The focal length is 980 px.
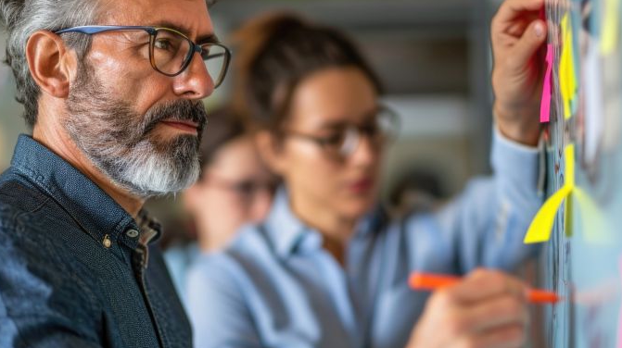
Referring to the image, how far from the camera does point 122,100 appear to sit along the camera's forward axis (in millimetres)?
924

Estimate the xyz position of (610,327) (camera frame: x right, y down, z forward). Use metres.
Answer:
(0.19, 0.10, 0.61)

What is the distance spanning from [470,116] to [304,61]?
93 centimetres

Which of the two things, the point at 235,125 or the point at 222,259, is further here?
the point at 235,125

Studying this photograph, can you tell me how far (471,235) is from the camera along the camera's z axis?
1.56 metres

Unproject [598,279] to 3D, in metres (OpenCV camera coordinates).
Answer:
(0.19, 0.07, 0.66)

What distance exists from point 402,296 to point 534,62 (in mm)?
639

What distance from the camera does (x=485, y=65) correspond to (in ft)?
7.56

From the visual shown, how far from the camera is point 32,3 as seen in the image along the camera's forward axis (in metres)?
0.97

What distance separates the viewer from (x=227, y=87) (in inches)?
104

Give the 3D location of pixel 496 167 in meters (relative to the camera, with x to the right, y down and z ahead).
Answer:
(0.22, -0.01, 1.17)

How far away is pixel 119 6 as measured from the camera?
0.94 metres

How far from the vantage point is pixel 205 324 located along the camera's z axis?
1413 millimetres

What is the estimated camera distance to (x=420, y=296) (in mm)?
1546

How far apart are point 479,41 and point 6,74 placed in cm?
125

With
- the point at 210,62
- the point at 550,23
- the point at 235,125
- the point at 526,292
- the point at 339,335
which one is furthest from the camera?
the point at 210,62

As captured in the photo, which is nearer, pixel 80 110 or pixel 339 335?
pixel 80 110

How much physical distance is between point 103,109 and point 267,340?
1.98ft

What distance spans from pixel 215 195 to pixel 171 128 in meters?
1.18

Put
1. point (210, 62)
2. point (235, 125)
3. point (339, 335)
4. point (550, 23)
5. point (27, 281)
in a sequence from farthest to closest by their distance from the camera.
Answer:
point (210, 62) > point (235, 125) > point (339, 335) > point (550, 23) > point (27, 281)

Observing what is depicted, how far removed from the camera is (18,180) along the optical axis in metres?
0.88

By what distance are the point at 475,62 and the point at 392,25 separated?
23cm

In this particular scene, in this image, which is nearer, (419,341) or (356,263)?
(419,341)
